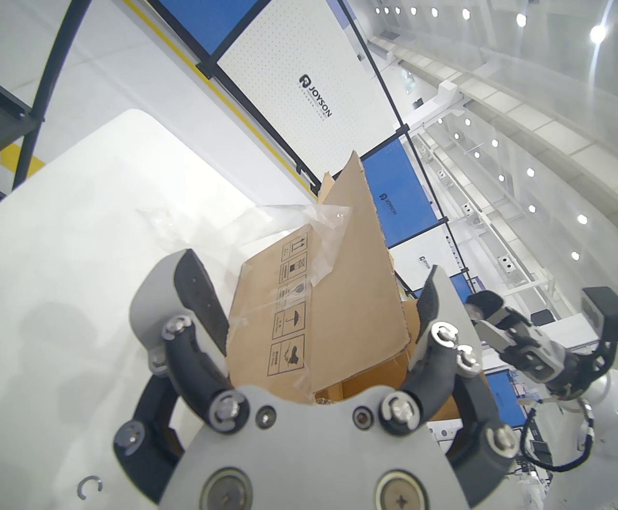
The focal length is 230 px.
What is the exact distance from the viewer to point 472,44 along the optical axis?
437.4cm

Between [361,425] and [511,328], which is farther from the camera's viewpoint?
[511,328]

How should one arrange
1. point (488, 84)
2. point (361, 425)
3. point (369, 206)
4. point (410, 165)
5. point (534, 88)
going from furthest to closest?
point (488, 84) → point (534, 88) → point (410, 165) → point (369, 206) → point (361, 425)

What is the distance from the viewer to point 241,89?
1919 millimetres

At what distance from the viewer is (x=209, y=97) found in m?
1.724

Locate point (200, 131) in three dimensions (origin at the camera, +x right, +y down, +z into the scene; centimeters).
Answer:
(-75.3, -82.1, 148.4)

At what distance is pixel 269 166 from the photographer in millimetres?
2037

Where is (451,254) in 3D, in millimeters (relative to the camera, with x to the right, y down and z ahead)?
(2080, -7, 3476)

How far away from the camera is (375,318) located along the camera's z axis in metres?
0.147

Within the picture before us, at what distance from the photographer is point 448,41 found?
489.2 centimetres

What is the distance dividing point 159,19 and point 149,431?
264.5cm

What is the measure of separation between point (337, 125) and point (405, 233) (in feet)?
5.667

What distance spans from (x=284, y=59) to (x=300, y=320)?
88.96 inches

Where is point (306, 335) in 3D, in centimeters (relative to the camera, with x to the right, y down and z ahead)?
(-0.8, 8.0, 22.8)

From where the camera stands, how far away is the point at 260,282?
1.116 feet

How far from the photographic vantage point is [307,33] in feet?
5.458

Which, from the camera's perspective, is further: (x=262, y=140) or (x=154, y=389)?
(x=262, y=140)

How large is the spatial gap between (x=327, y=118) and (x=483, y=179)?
5.839 meters

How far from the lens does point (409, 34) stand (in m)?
5.616

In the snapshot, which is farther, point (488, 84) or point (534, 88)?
point (488, 84)

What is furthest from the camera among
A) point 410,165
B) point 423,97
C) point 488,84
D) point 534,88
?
point 423,97

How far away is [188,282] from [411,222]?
325.3 centimetres

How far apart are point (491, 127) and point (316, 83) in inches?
207.22
